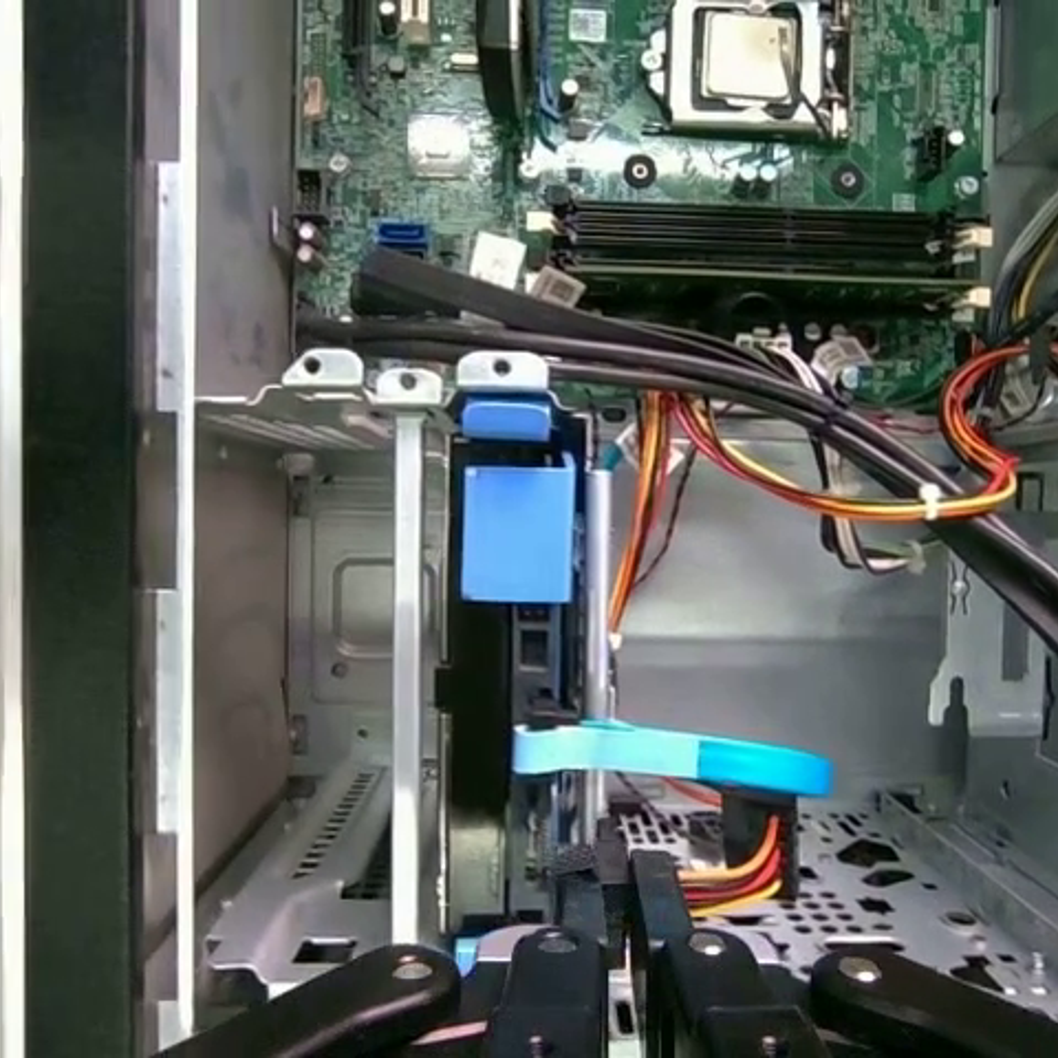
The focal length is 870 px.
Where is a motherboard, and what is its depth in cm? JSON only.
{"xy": [728, 166], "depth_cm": 30.8}
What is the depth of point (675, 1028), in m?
0.10
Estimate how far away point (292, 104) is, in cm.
30.2
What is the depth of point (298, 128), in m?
0.30
